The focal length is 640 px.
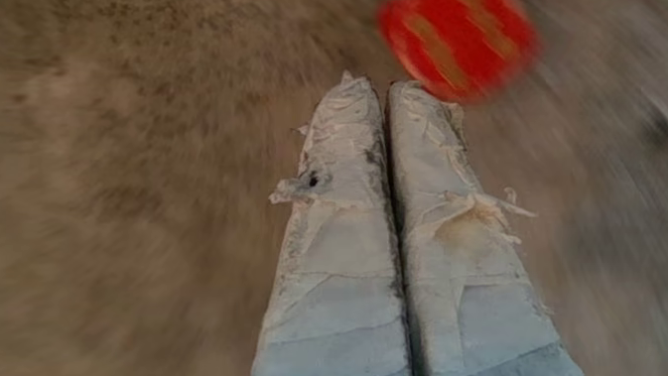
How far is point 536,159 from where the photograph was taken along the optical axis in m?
0.31

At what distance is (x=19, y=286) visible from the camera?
377 millimetres

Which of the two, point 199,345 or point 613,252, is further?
point 199,345

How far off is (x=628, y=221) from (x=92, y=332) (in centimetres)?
30.1

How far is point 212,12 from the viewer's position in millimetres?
308

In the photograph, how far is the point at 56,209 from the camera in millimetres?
357

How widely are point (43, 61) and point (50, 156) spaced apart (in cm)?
5.2

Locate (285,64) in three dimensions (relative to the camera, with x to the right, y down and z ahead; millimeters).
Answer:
(-25, -61, 312)

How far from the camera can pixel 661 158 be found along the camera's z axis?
30.2cm

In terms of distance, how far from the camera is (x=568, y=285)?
1.078 ft

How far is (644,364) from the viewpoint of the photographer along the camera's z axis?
13.27 inches

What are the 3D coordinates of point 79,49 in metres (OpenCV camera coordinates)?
(-0.132, -0.072, 0.324)

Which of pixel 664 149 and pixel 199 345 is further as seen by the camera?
pixel 199 345

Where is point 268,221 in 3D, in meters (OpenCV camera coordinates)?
(-0.035, 0.018, 0.341)

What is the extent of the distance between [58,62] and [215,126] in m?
0.09

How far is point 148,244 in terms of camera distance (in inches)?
14.00

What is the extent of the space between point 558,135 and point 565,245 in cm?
5.7

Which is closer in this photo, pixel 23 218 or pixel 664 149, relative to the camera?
pixel 664 149

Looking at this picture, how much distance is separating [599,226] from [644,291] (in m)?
0.04

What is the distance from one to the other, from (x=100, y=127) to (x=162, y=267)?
0.09 m

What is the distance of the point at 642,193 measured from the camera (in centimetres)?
30.8
